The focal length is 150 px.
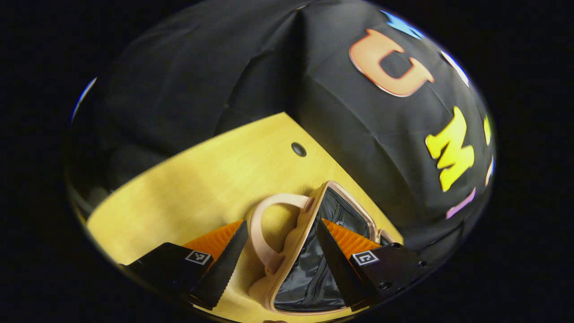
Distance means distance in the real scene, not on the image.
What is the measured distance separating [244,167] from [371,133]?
0.41m

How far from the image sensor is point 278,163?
0.987ft

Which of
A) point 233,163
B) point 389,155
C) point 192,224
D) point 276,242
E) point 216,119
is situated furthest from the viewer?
point 216,119

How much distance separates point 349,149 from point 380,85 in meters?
0.28

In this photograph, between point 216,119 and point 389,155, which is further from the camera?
point 216,119

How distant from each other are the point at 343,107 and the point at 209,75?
46.1 cm

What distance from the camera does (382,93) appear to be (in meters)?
0.32

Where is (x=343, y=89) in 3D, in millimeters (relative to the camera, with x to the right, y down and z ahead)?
(179, -265, 366)

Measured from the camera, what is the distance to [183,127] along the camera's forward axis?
443mm

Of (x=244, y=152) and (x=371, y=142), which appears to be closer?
(x=244, y=152)

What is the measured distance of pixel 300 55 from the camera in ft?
1.12

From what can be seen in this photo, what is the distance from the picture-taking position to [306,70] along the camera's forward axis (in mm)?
370

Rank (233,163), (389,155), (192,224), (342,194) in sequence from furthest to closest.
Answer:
(389,155) > (342,194) > (233,163) > (192,224)

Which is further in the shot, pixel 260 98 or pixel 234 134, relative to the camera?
pixel 260 98

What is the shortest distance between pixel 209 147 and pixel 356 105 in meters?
0.43

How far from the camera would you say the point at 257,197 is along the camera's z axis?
21.8cm

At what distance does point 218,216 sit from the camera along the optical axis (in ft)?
0.52

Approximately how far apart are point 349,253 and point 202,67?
0.56 metres

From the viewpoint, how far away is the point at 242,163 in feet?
0.80

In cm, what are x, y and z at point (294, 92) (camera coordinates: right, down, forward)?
(2.8, -27.5, 43.2)

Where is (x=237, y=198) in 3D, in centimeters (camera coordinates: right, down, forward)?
(-7.1, 6.0, 19.4)

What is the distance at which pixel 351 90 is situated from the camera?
1.180ft

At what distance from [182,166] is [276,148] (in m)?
0.21
